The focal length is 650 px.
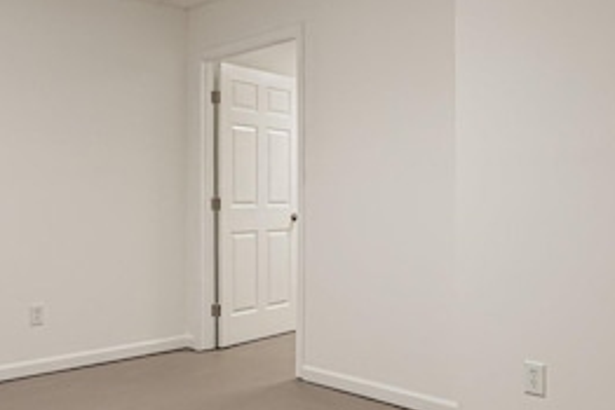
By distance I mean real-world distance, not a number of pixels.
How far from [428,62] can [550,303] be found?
1289mm

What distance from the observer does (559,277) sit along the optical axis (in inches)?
100

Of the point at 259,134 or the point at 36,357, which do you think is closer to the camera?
the point at 36,357

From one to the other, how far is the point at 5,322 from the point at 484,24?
3.00 meters

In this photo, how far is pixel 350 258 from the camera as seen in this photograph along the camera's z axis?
3.57 meters

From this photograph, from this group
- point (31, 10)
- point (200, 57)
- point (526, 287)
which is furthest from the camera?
point (200, 57)

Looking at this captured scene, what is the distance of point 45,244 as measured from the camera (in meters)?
3.83

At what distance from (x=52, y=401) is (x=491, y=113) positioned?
8.40 ft

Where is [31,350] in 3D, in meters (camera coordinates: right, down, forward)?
(-1.64, 0.86, 3.77)

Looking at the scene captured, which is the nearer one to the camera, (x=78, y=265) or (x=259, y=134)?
(x=78, y=265)

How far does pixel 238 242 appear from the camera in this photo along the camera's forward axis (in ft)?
15.3

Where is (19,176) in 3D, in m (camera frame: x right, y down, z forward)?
(-1.70, -0.17, 3.70)

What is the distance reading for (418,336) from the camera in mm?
3293

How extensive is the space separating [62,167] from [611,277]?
3021mm

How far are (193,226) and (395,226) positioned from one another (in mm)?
1700

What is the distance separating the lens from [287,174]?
5098mm

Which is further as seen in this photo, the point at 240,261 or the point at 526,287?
the point at 240,261

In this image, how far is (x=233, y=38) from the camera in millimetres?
4182

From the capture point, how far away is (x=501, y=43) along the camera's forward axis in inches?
106

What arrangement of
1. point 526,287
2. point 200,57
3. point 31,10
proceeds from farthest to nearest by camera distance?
point 200,57, point 31,10, point 526,287

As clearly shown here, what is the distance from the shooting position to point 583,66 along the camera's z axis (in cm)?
248

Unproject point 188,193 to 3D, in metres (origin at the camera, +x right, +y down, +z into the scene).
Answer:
(-0.85, -0.09, 4.54)

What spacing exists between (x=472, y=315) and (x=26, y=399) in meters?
2.29
